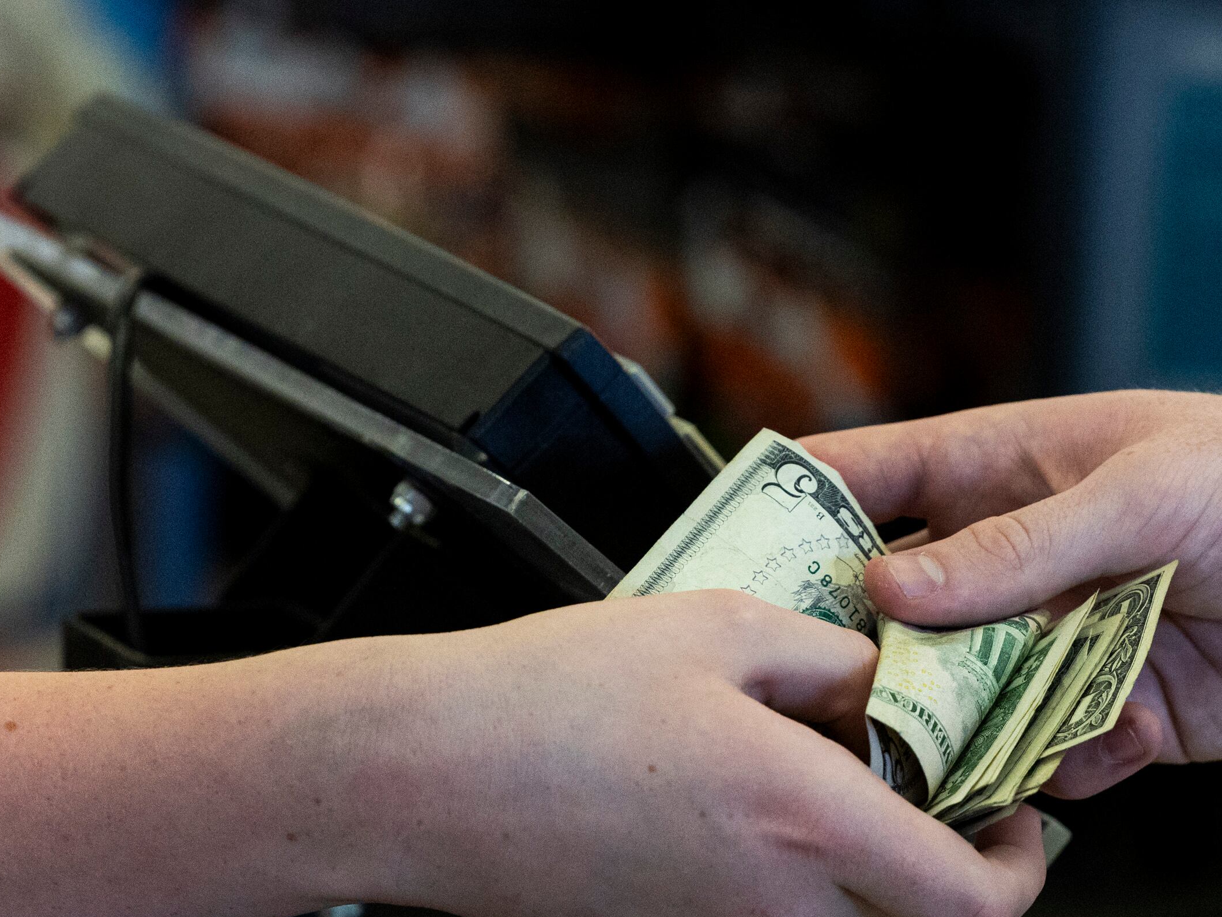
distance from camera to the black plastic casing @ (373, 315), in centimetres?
That's 59.8 centimetres.

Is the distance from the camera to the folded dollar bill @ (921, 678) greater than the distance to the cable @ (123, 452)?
no

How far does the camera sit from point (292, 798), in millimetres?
The camera is 531 millimetres from point (292, 798).

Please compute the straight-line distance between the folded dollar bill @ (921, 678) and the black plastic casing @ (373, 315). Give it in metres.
Approximately 0.163 metres.

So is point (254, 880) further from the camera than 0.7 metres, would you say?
no

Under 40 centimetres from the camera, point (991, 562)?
no

